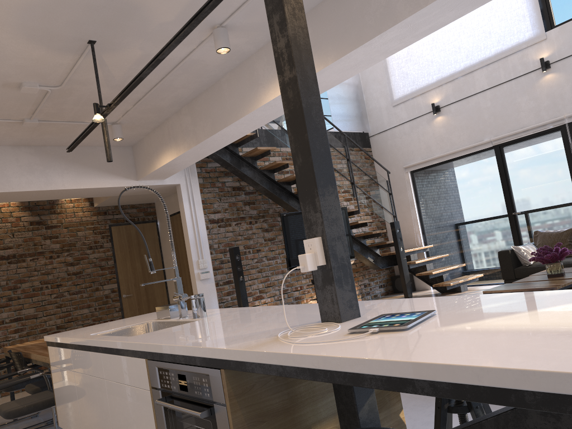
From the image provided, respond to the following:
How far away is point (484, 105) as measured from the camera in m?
7.34

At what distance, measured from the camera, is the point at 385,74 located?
28.5 feet

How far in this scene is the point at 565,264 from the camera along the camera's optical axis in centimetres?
551

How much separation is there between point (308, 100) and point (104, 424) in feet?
6.60

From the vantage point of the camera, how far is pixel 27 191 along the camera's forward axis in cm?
544

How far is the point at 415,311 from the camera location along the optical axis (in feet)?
5.01

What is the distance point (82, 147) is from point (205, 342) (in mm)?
4805

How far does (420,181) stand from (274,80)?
507 centimetres

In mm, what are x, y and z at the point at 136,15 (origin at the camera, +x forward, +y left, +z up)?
(3216, 970, 1342)

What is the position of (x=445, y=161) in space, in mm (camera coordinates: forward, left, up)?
(7978, -2569, 973)

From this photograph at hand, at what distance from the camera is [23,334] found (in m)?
6.72

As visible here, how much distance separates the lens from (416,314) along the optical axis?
1.48 metres

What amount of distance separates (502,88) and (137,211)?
5841 millimetres

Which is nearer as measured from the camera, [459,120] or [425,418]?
[425,418]

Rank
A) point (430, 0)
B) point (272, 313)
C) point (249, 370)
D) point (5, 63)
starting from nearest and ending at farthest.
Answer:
1. point (249, 370)
2. point (272, 313)
3. point (430, 0)
4. point (5, 63)

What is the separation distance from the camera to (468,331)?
1168 mm

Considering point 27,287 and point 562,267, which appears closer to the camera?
point 562,267

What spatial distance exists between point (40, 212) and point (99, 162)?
1.80m

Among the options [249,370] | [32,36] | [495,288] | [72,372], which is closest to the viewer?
[249,370]

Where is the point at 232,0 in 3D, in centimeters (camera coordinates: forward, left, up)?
(324, 35, 145)

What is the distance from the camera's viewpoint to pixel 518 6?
6.82 meters

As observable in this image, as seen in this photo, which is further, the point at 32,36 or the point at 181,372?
the point at 32,36

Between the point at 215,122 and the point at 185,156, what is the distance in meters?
0.87
